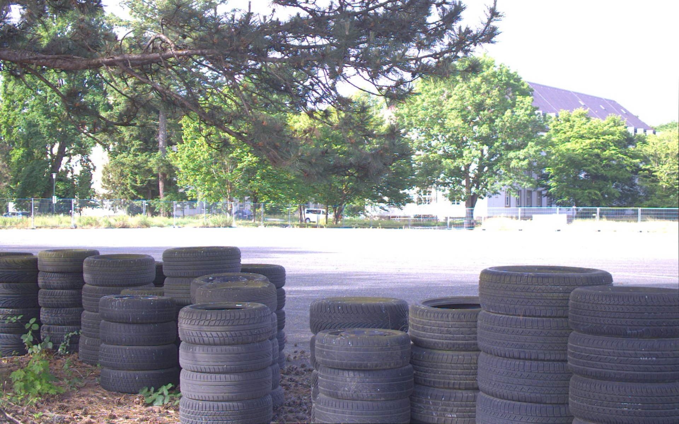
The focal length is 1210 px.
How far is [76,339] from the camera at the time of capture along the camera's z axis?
11269mm

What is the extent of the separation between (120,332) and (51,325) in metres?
2.37

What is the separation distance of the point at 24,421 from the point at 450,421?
10.0 feet

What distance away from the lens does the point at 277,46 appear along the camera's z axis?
1050 centimetres

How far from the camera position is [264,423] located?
793 cm

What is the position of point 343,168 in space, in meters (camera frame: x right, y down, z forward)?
(0.06, -0.34, 10.64)

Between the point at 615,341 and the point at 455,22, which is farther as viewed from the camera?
the point at 455,22

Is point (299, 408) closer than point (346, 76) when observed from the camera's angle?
Yes

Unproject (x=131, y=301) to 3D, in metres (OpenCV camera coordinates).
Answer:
(-1.66, 0.75, 9.75)

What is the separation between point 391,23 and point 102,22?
10.9 ft

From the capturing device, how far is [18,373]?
10.3 m

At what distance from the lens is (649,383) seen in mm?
5846

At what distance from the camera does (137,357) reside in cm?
930

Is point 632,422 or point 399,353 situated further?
point 399,353

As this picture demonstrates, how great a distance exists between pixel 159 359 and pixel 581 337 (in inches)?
164

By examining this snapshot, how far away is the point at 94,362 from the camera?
36.0 feet

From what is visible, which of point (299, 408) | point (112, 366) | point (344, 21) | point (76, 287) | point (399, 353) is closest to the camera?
point (399, 353)

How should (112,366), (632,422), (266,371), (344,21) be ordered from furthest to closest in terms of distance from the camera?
(344,21) > (112,366) > (266,371) > (632,422)

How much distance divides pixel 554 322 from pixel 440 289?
49.1ft

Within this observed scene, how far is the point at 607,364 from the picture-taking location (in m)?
5.95

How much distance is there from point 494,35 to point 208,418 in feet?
13.4

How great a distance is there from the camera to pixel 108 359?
932 cm

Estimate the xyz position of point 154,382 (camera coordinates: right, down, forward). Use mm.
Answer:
(-1401, 1330, 9304)
